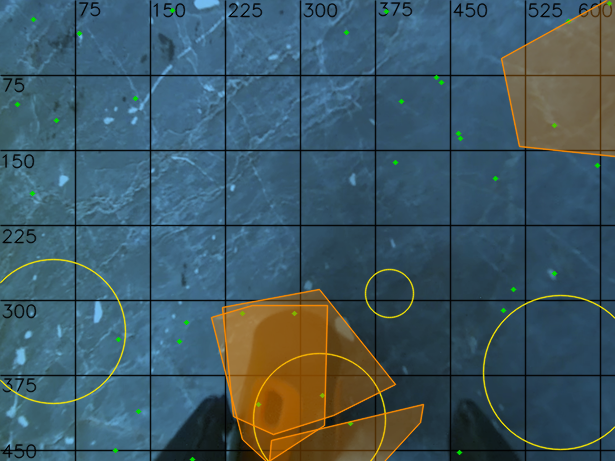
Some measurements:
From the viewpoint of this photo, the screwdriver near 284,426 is four inches away.
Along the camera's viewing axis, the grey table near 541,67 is four inches out.
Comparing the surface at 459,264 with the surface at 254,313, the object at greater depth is the surface at 254,313.
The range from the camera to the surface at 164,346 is five inches.
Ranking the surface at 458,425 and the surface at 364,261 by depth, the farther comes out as the surface at 364,261.
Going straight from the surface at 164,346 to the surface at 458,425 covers four inches.
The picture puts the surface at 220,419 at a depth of four inches.
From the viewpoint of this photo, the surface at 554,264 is four inches away.
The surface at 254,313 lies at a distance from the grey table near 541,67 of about four inches.
